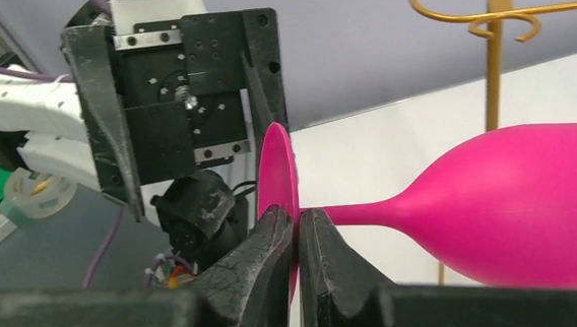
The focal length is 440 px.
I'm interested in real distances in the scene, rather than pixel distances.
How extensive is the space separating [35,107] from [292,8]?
0.40m

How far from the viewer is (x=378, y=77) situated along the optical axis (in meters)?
0.78

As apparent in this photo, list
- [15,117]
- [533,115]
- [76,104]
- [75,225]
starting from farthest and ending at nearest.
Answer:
[75,225] → [533,115] → [15,117] → [76,104]

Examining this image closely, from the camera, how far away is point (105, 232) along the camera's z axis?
2.414 feet

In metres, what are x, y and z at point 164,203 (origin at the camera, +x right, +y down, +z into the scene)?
(-0.140, 0.045, 0.500)

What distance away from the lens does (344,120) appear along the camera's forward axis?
2.451 ft

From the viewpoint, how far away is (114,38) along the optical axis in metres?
0.26

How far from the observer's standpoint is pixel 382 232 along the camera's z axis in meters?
0.56

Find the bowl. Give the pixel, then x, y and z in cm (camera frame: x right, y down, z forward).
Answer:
[567, 203], at (10.5, 1.5, 16.1)

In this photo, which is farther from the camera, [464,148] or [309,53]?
[309,53]

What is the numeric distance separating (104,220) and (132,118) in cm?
54.9

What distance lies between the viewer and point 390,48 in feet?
2.42

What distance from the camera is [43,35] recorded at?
0.69 metres

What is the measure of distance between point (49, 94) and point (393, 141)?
0.47 m

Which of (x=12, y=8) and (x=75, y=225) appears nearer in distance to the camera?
(x=12, y=8)

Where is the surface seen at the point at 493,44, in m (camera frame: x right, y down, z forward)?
(0.142, -0.083, 0.297)

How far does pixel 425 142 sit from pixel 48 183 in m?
0.67

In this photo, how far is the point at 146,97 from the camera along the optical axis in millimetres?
276
